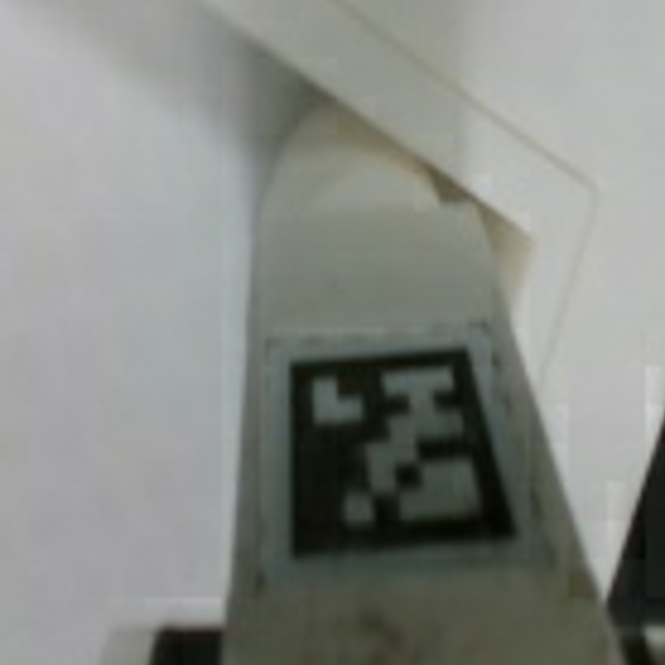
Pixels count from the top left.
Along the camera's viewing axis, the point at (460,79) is 105 mm out.
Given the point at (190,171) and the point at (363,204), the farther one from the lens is the point at (190,171).
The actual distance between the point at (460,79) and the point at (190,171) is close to 50 mm.
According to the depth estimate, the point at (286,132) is 131 mm from the camera.
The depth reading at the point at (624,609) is 161 mm.
